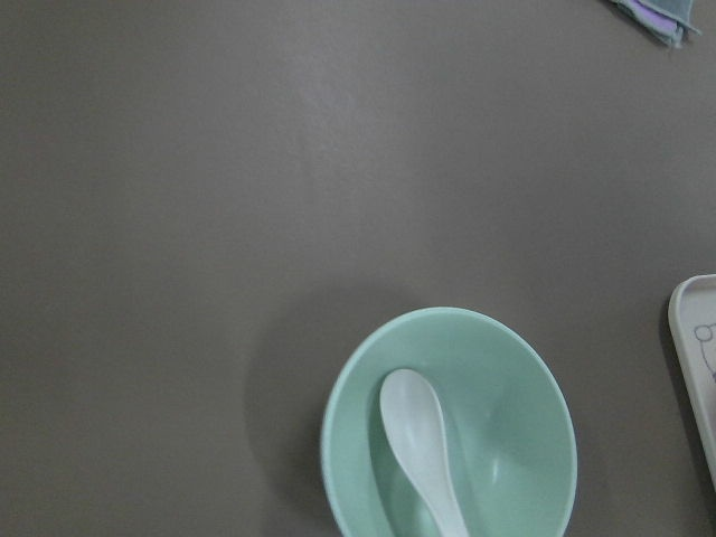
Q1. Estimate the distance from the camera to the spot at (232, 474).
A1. 262 mm

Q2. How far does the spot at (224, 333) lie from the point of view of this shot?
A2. 277 mm

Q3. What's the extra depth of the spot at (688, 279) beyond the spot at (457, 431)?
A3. 102 mm

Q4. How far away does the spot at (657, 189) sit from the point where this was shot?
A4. 414 mm

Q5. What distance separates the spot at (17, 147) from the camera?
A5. 267 mm

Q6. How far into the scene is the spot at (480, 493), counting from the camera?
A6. 286 mm

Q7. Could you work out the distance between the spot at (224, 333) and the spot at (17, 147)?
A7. 143 mm

